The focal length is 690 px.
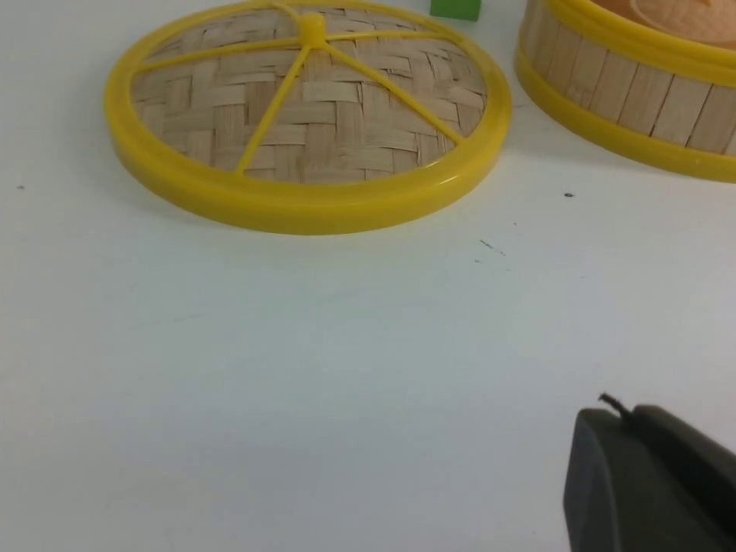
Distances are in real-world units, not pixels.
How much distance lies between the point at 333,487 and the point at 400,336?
7.1cm

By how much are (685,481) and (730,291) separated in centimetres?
24.0

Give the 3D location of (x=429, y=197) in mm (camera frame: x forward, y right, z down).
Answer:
(324, 29, -37)

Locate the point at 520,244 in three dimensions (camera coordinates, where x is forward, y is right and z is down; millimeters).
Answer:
(318, 70, -14)

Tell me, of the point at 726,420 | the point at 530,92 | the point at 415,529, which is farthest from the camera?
the point at 530,92

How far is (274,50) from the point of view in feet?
1.211

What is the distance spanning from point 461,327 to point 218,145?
144mm

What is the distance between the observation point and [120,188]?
327 mm

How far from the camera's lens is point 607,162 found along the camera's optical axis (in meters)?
0.372

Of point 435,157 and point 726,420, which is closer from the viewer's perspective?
point 726,420

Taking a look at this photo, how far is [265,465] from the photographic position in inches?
8.89

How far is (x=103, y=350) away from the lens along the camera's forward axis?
25.6cm

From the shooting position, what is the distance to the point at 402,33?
0.397 meters

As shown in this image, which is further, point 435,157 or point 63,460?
point 435,157

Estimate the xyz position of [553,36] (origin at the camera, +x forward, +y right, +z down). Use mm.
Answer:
(383, 101, -131)

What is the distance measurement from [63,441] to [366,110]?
20.7cm

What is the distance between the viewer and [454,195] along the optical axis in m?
0.336

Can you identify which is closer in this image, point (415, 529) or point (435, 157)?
point (415, 529)

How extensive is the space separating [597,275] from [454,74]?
0.473ft

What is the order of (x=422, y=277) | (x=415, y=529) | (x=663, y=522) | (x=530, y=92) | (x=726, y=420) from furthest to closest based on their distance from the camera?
(x=530, y=92), (x=422, y=277), (x=726, y=420), (x=415, y=529), (x=663, y=522)

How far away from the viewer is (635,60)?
0.348 metres

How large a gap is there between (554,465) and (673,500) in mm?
151

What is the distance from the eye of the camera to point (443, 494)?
0.223 m
